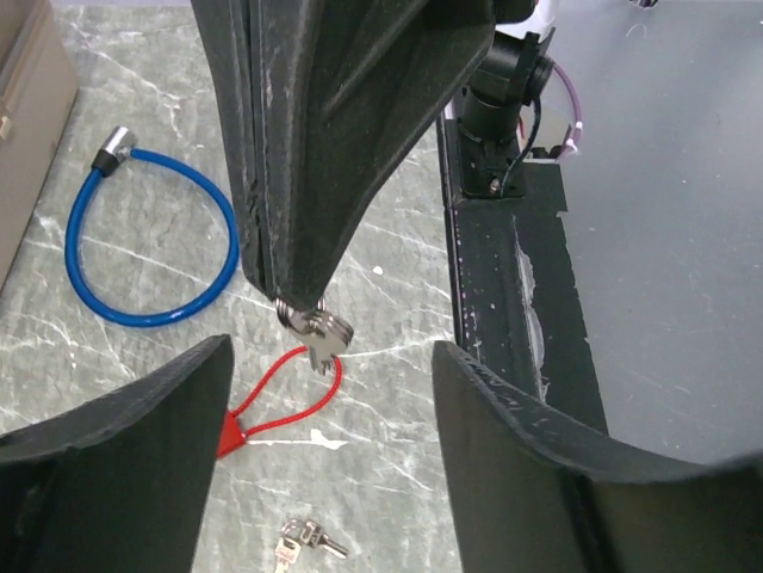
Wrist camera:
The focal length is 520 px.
the silver key at pixel (289,548) side-to-side offset from the jaws: left by 0.045 metres
the silver key at pixel (289,548) ahead of fingertips along the tool axis: 0.018 metres
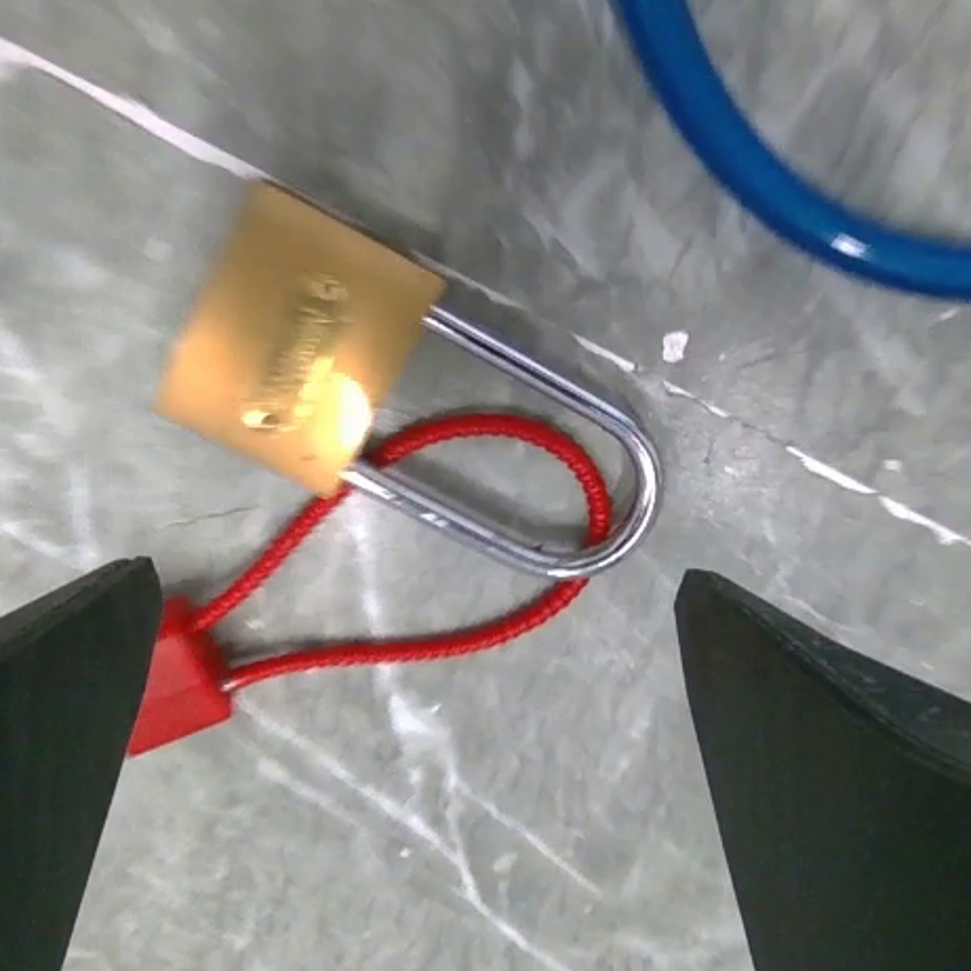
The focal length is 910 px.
the padlock at pixel (314,306) side-to-side offset from the jaws: left by 0.024 metres
the padlock at pixel (314,306) ahead of fingertips along the tool axis: 0.068 metres
